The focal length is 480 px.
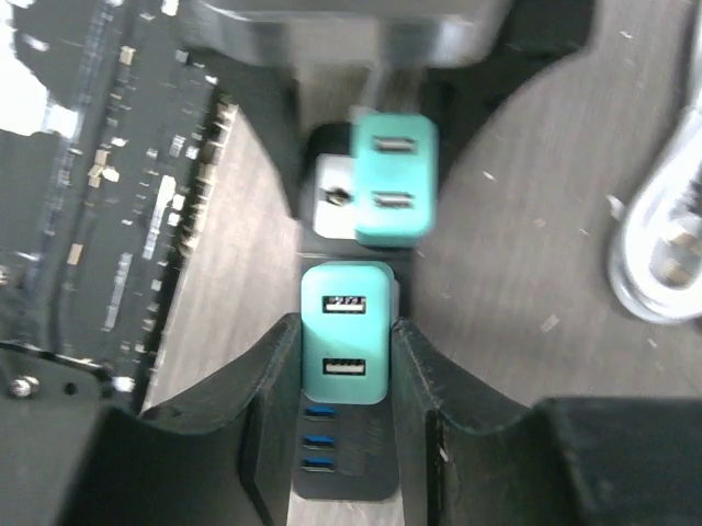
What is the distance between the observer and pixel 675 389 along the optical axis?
0.732 feet

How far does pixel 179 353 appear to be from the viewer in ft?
0.752

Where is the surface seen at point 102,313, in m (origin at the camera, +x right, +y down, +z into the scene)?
(-0.120, 0.025, 0.230)

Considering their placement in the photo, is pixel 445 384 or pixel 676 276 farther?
pixel 676 276

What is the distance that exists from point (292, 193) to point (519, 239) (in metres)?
0.110

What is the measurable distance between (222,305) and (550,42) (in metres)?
0.176

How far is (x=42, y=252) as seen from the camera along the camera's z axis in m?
0.228

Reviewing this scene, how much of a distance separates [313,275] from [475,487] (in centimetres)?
9.0

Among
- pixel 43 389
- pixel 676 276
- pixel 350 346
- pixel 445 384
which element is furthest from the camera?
pixel 43 389

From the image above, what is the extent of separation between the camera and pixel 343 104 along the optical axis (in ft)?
0.748

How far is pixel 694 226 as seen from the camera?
19.3 centimetres

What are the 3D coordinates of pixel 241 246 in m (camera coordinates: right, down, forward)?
(-0.052, -0.008, 0.229)

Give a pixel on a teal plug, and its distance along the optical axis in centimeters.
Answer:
(346,312), 13.4 centimeters

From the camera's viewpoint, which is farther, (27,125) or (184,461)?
(27,125)

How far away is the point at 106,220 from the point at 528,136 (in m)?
0.207

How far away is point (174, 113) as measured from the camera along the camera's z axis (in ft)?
0.753

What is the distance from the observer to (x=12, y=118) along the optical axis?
22.8cm

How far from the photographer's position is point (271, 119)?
15.5 centimetres
